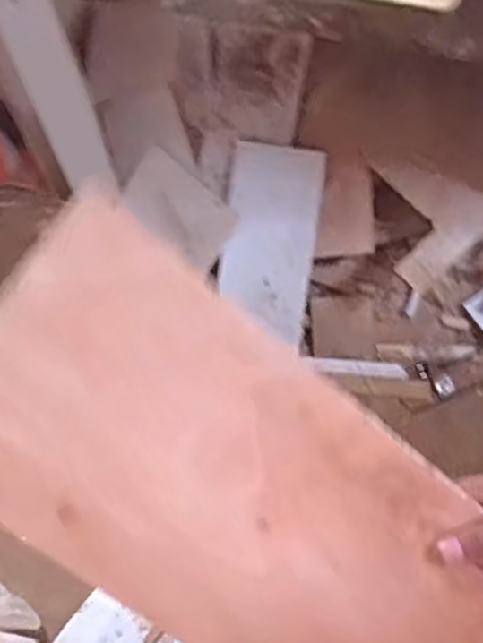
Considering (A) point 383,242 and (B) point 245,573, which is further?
(A) point 383,242

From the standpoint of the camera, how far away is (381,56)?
1409mm

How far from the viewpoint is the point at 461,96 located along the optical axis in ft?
4.452

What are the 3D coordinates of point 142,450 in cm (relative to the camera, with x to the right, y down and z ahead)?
(-6.2, 8.1, 42.9)

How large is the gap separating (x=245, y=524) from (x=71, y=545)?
0.366 ft

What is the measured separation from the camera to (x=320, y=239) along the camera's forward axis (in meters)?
1.510

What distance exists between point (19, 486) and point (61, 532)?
39mm

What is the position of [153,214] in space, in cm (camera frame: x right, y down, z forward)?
(-18.0, -21.2, 150.7)

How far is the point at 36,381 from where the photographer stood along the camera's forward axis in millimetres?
420

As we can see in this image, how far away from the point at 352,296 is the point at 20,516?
1171 mm

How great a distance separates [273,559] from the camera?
0.442 m

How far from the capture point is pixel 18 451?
0.418m

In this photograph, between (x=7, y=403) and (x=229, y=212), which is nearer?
(x=7, y=403)

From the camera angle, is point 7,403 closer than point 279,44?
Yes

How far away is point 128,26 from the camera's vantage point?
1.513m

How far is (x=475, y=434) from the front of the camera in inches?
56.65

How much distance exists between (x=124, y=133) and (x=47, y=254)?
1195mm

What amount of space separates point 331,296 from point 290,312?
0.317ft

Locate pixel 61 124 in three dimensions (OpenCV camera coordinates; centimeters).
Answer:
(-33.4, -35.6, 140.0)

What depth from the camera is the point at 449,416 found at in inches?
57.42

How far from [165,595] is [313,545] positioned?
103mm
